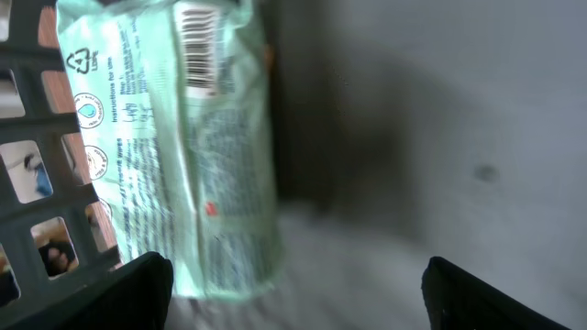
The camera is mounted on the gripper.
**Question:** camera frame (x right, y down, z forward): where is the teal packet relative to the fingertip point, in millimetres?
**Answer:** -41, -66, 2

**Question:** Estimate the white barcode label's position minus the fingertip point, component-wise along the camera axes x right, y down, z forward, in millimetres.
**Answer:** -30, -81, -1

